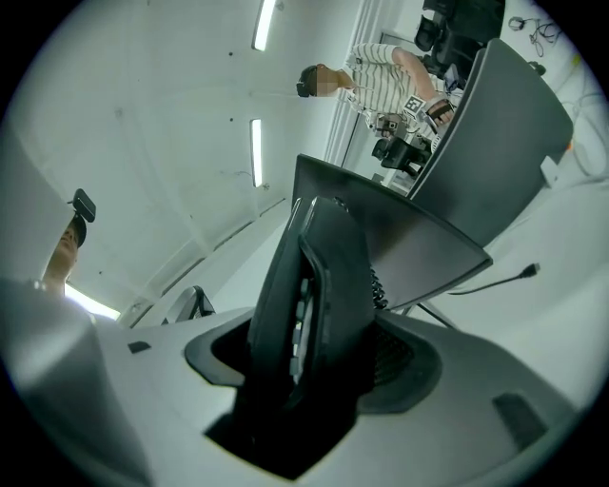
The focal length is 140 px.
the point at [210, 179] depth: 2.173 meters
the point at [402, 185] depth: 2.528 meters
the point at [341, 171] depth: 0.178 meters
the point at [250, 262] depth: 2.912 meters
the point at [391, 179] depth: 2.115 meters
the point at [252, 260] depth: 2.951 meters
